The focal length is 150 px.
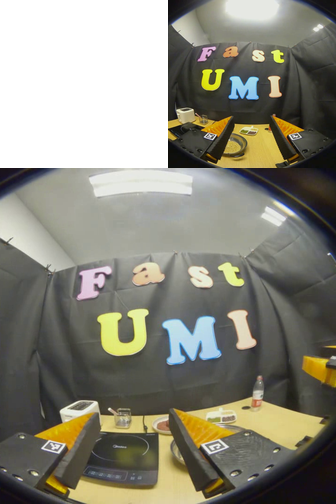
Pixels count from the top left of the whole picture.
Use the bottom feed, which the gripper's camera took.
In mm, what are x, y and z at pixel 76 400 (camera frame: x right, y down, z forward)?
(-638, 535, 828)

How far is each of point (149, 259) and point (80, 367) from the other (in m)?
1.175

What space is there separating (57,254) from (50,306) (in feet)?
4.610

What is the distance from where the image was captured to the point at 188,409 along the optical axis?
89.5cm

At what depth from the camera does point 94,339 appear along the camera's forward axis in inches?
36.69

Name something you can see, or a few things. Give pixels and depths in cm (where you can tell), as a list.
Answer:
- bottle (257, 393)
- divided snack dish (220, 415): 70.6 cm
- plate (160, 424): 69.1 cm
- pot (176, 451)
- cooktop (123, 457)
- white toaster (79, 410): 52.1 cm

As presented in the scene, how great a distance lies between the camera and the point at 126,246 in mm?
2047

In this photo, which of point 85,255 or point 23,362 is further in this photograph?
point 85,255

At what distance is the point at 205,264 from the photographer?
3.885ft

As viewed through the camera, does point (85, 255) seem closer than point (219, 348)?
No

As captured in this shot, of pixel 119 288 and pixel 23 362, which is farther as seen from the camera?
pixel 119 288

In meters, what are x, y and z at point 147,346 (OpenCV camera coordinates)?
(-0.134, 0.078, 0.960)

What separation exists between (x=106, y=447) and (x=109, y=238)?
277.1 cm

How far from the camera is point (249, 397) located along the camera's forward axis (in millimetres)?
922

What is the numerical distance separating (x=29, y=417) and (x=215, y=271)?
77.01 inches

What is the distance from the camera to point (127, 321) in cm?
98.7

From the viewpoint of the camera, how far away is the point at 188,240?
2040 mm

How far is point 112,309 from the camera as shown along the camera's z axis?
1005 mm
